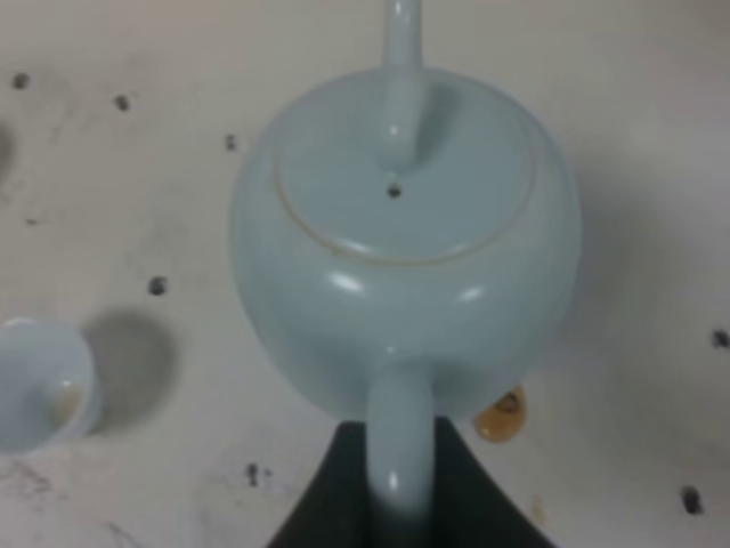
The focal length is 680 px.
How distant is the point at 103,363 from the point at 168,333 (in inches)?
1.24

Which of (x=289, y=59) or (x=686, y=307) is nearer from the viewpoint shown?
(x=686, y=307)

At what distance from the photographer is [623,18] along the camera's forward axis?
35.9cm

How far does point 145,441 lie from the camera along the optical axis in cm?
30.0

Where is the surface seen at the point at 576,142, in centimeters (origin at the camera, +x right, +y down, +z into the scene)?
(10.2, -6.5, 33.3)

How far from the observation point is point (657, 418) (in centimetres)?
27.8

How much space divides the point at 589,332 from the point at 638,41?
0.160 metres

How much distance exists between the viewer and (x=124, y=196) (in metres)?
0.350

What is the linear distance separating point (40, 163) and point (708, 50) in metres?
0.345

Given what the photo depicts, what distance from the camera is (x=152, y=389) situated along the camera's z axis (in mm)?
309

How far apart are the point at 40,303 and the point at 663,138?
305mm

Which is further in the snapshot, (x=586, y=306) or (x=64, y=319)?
(x=64, y=319)

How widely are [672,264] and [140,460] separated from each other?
0.803ft

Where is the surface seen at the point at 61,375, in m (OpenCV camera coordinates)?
(-0.132, 0.042, 0.302)

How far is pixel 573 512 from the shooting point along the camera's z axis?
0.268 meters

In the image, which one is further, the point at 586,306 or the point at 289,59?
the point at 289,59

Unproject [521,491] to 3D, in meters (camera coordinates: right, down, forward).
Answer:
(0.062, 0.084, 0.273)

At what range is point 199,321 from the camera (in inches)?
12.56

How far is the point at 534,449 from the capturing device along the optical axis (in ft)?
0.915

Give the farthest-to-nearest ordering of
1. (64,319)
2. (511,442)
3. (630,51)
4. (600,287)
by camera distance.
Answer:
(630,51)
(64,319)
(600,287)
(511,442)

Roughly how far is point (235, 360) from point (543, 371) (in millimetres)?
134

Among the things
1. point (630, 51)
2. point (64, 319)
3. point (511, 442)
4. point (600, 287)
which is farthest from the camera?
point (630, 51)

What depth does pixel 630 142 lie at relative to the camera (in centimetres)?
32.9
